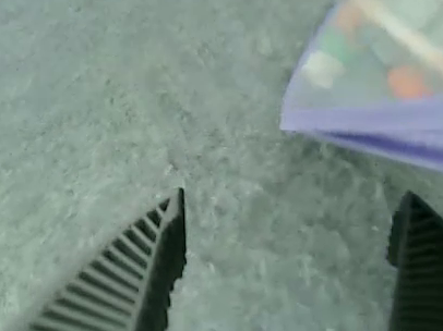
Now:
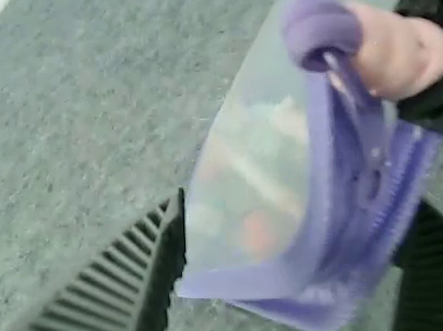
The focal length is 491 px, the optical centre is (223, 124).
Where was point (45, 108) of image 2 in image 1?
out of view
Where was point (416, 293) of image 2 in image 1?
on the gripper
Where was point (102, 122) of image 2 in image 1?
out of view
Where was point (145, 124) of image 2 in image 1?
out of view
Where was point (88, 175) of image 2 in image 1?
[213, 13]
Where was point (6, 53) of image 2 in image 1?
out of view
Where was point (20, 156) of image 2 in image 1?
out of view
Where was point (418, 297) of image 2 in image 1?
on the gripper
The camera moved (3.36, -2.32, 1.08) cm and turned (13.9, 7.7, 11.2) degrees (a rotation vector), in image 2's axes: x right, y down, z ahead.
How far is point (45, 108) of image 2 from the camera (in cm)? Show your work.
Match in image 1: out of view, so can't triangulate
Depth: about 40.4 cm
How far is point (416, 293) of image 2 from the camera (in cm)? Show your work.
Match in image 1: it moves with the camera, so can't triangulate
Depth: about 8.7 cm
